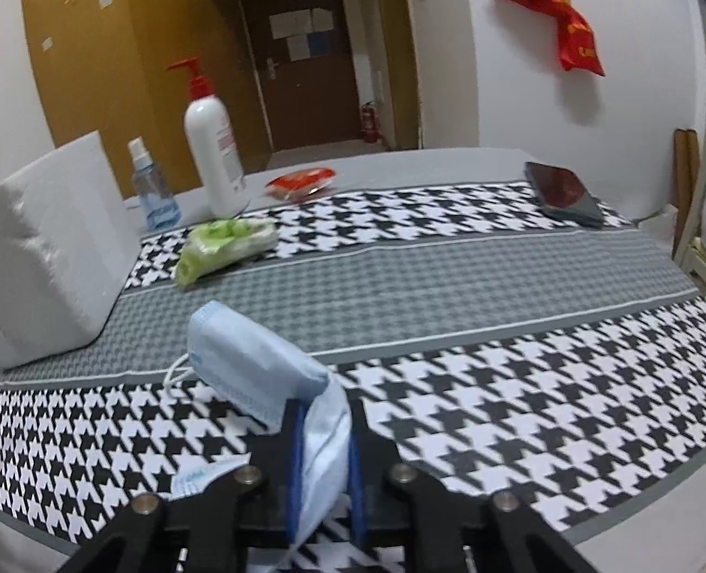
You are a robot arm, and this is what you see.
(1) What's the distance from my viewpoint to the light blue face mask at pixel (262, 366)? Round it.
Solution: 5 inches.
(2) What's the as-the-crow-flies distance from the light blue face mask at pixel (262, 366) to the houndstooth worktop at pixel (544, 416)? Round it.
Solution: 5 inches.
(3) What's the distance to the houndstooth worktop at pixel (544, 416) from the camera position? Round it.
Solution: 6 inches.
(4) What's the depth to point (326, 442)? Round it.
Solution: 4 inches.
